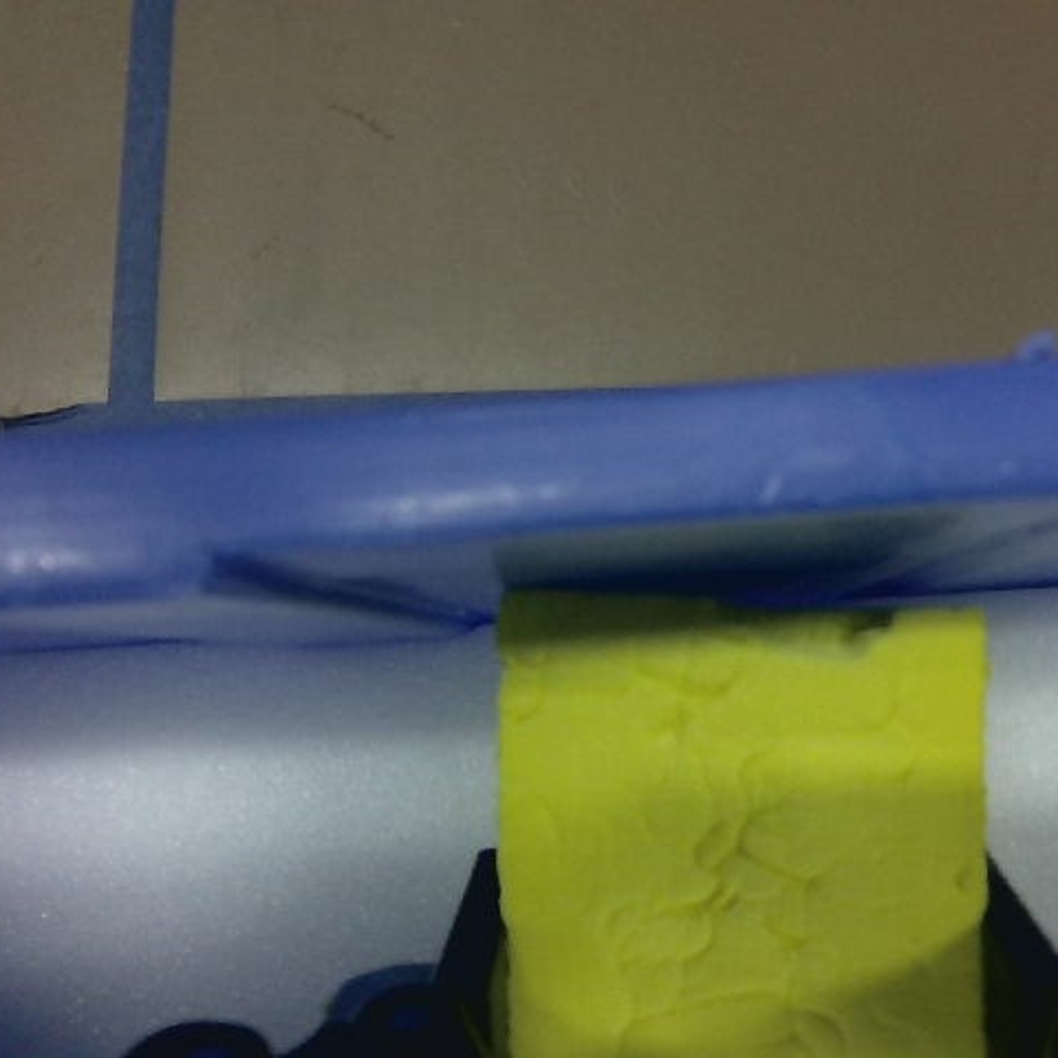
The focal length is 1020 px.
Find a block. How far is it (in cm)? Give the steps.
Pixel: (739, 829)
Edges: (501, 824), (984, 824)
Size in pixels = 984 - 501 = 483 px
Actual size ≈ 5.9 cm
Depth = focal length · actual size / size in pixels = 1020 · 5.9 / 483 = 12.5 cm
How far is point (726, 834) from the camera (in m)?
0.125
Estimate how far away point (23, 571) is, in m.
0.085
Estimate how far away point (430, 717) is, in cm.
18.8
